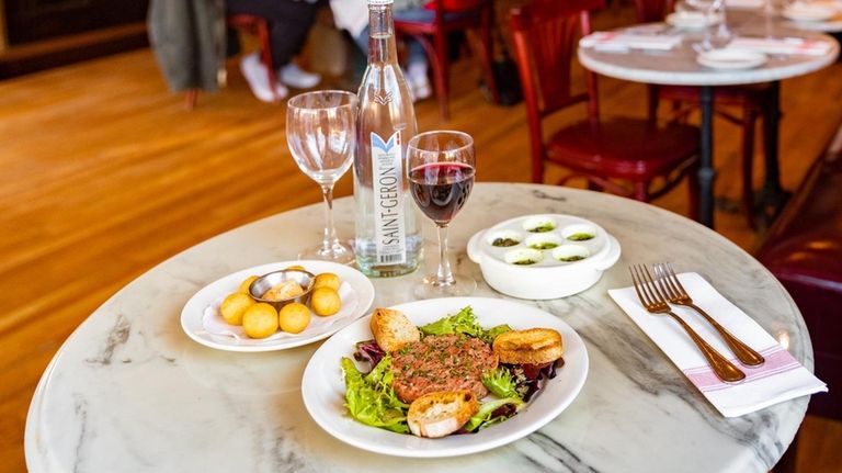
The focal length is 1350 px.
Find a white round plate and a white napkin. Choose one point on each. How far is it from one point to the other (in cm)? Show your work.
White round plate: pixel (418, 447), depth ≈ 116.2 cm
White napkin: pixel (696, 367), depth ≈ 126.7 cm
Offset across the image ≈ 26.8 cm
Depth offset = 126.7 - 116.2 = 10.5 cm
Distance = sqrt(offset across the image^2 + depth offset^2) = sqrt(26.8^2 + 10.5^2) = 28.8 cm
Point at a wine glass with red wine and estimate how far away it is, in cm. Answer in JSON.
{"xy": [442, 199], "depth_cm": 139.9}
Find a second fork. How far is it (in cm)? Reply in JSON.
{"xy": [686, 301], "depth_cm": 137.2}
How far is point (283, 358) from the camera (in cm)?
134.1
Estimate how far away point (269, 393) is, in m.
1.282
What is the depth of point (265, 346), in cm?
131.8
